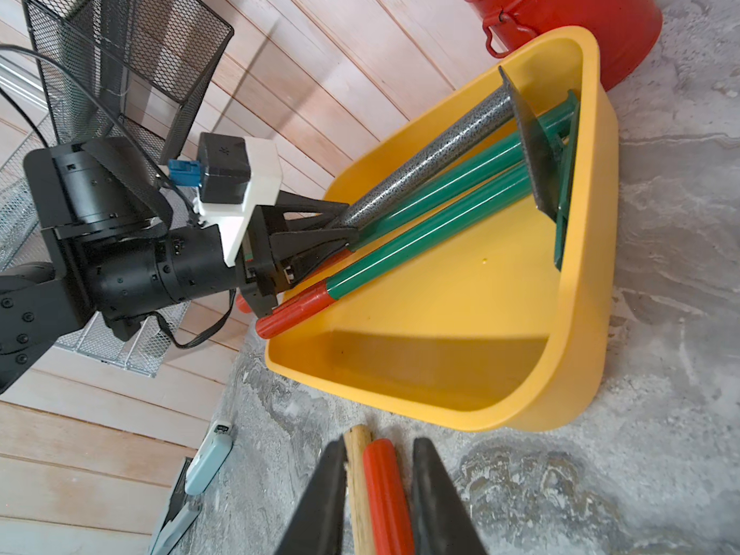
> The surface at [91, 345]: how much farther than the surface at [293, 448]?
The surface at [91, 345] is farther by 132mm.
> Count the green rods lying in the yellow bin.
Two
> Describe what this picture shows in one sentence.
A black robot arm with a gripper reaches into a yellow plastic bin holding long-handled tools on a grey, marbled surface, with wire mesh baskets, wooden planks and a red metal container nearby.
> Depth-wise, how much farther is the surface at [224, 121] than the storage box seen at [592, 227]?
The surface at [224, 121] is 465mm farther back.
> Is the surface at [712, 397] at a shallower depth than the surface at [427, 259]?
Yes.
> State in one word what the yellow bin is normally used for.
Storage
